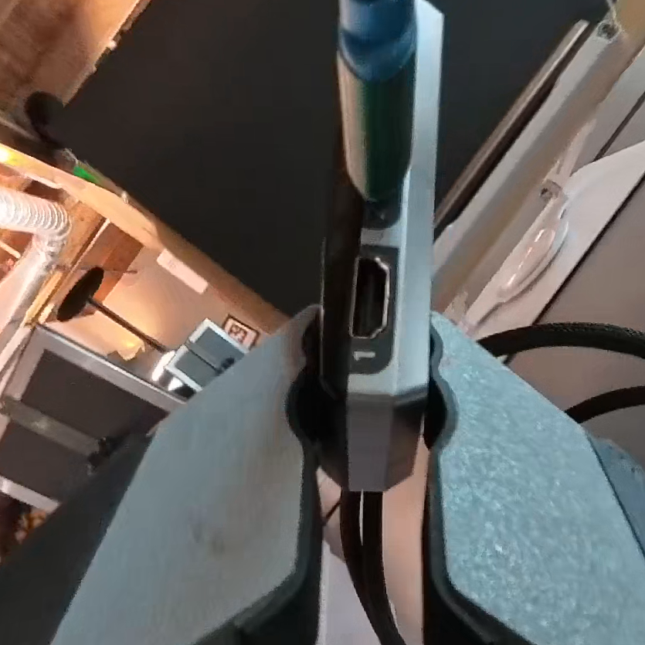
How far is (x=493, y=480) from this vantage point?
8.3 cm

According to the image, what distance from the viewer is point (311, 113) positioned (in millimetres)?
452

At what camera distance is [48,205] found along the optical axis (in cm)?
507.7

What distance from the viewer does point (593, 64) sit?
368mm

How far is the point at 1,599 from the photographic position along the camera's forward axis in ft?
0.234

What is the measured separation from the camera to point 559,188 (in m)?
0.528

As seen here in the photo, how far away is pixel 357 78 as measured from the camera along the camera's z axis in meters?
0.086
